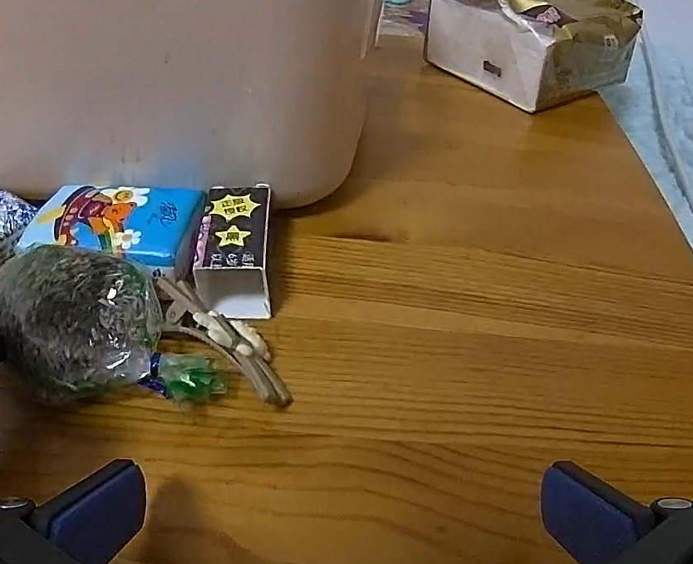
Q: How far off is the gold-wrapped box at column 533, row 38 from whoever took this picture?
A: Roughly 34.5 centimetres.
Q: Camera distance of the bag at column 76, row 320?
A: Roughly 18.0 centimetres.
Q: How far does the surface at column 522, row 563 lie from the point of view of this shot?
A: Roughly 15.1 centimetres.
Q: The round wooden table at column 483, row 320 — depth?
A: Roughly 22.4 centimetres.
